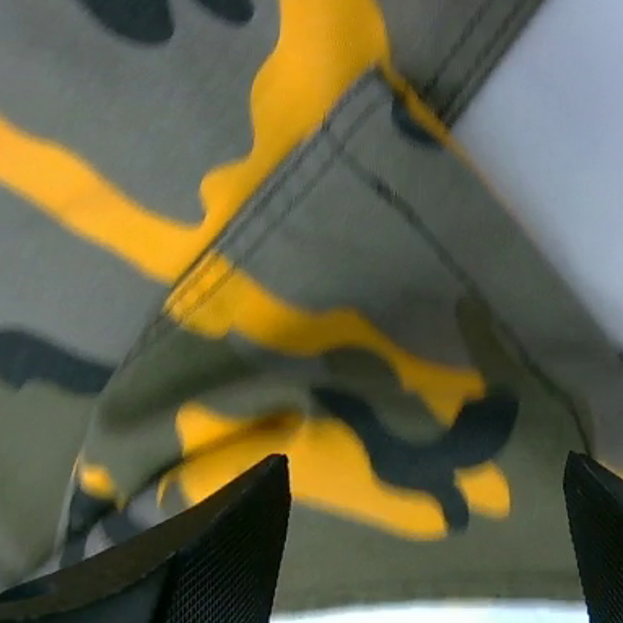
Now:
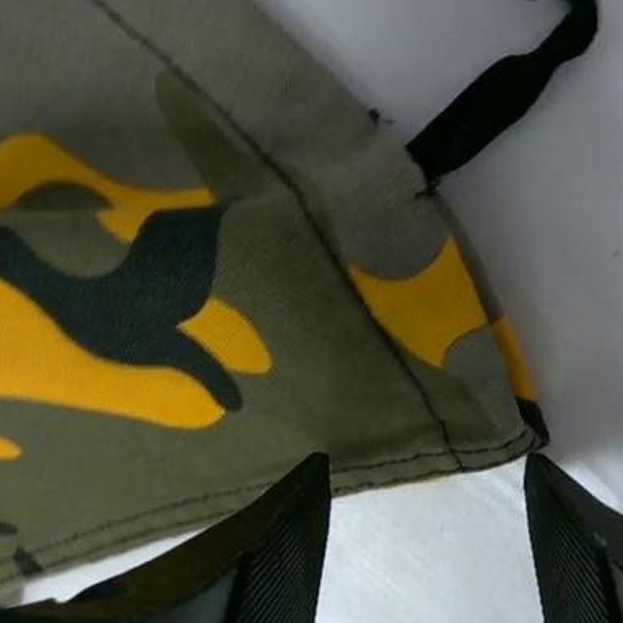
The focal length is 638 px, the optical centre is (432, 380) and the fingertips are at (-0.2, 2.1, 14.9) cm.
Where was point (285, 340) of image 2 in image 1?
[522, 495]
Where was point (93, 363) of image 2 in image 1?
[376, 484]
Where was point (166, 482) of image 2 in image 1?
[383, 566]
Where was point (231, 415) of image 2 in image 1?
[454, 534]
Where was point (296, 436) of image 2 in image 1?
[499, 556]
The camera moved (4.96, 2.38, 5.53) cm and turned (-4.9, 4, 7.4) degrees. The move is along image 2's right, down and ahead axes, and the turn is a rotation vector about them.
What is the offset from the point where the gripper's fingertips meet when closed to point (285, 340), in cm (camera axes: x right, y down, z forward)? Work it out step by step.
Match in image 1: (522, 495)
Lens distortion: small
With the camera's turn undone = (522, 495) rotated by (4.9, -4, -7.4) degrees = (487, 429)
Disparity in x = 487 − 285 = 202 px
Pixels from centre = 487 − 432 = 55 px
Depth = (focal length × move right − pixels from centre × move ahead) ÷ disparity = (638 × 4.96 − 55 × 5.53) ÷ 202 = (3164.48 − 304.15) ÷ 202 = 2860.33 ÷ 202 = 14.2 cm
Right of the camera = (x − centre x) × depth ÷ focal length = (285 − 432) × 14.2 ÷ 638 = -3.3 cm
Down from the camera = (y − centre y) × depth ÷ focal length = (340 − 380) × 14.2 ÷ 638 = -0.9 cm
From the fingertips = (right, down, depth) − fingertips = (-3.3, -0.9, 14.2) − (-0.2, 2.1, 14.9) = (-3.1, -3.0, -0.7) cm
Between the fingers? no
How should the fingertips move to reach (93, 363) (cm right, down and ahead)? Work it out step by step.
Match in image 1: (376, 484)
Lens distortion: small
With the camera's turn undone = (376, 484) rotated by (4.9, -4, -7.4) degrees = (342, 439)
Disparity in x = 342 − 93 = 249 px
Pixels from centre = 342 − 432 = -90 px
Depth = (focal length × move right − pixels from centre × move ahead) ÷ disparity = (638 × 4.96 − (-90) × 5.53) ÷ 249 = (3164.48 − (-497.7)) ÷ 249 = 3662.18 ÷ 249 = 14.7 cm
Right of the camera = (x − centre x) × depth ÷ focal length = (93 − 432) × 14.7 ÷ 638 = -7.8 cm
Down from the camera = (y − centre y) × depth ÷ focal length = (363 − 380) × 14.7 ÷ 638 = -0.4 cm
From the fingertips = (right, down, depth) − fingertips = (-7.8, -0.4, 14.7) − (-0.2, 2.1, 14.9) = (-7.6, -2.5, -0.2) cm
Between the fingers? no
